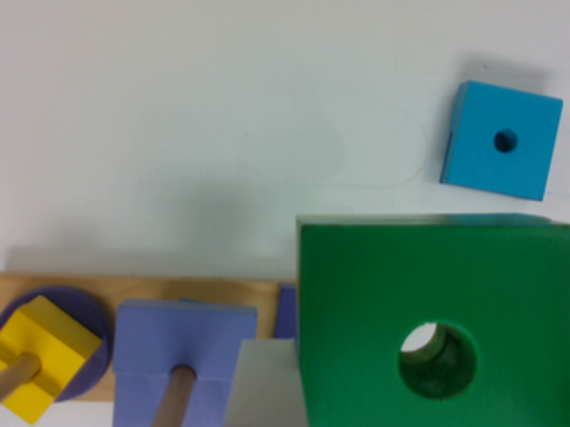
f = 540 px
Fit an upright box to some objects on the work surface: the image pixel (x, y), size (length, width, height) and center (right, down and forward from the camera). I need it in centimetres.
blue block: [503, 141]; [7.0, 6.9, 2.6]; [14.8, -5.0, 38.5] cm

